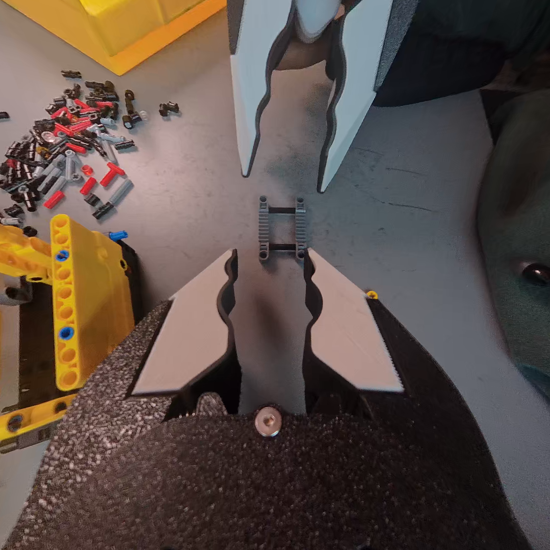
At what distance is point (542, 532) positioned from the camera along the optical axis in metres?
0.13

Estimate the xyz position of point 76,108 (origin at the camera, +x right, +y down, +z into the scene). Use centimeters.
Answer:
(-18.0, -15.0, 20.9)

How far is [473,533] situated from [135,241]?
20.8 centimetres

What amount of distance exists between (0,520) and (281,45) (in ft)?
1.01

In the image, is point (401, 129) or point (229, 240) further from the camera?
point (401, 129)

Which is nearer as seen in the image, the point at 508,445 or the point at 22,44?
the point at 508,445

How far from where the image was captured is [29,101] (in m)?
0.21

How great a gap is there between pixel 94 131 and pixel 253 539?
28.0cm

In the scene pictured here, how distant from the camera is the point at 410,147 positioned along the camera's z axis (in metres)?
0.22

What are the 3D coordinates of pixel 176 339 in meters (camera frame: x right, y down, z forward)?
(-0.033, 0.021, 0.076)

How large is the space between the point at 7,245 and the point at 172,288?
0.08m

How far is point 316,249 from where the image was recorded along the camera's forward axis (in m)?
0.18

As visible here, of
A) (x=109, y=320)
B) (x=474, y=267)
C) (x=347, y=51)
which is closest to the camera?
(x=109, y=320)

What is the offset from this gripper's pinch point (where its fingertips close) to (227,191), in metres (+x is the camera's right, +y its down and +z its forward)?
(-0.040, -0.055, 0.041)

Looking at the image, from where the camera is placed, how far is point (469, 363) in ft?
0.52

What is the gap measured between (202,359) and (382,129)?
25.8 cm

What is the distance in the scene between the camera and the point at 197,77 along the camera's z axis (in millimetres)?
234

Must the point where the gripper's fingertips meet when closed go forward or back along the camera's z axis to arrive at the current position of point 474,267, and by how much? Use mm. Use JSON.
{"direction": "forward", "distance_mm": 29}

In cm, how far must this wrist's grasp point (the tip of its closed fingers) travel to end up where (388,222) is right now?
10.6

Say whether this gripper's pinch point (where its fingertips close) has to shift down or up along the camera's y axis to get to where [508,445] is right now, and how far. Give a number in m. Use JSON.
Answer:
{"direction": "down", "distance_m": 0.121}

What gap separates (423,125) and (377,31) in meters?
0.13

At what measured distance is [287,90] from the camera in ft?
0.77

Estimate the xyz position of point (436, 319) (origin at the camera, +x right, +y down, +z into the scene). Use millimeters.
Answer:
(117, 32, 168)

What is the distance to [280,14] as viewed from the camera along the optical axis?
12.4 centimetres

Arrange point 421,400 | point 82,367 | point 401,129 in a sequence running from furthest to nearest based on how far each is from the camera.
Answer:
point 401,129, point 82,367, point 421,400

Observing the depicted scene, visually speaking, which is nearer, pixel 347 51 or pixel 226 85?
pixel 347 51

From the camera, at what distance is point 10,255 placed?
0.11 meters
